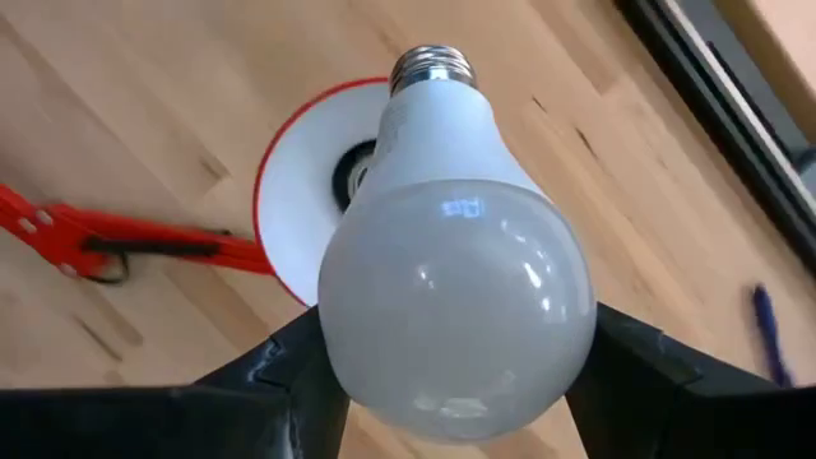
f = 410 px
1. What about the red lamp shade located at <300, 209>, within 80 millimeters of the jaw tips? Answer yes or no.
No.
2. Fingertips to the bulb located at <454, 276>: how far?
45 millimeters.
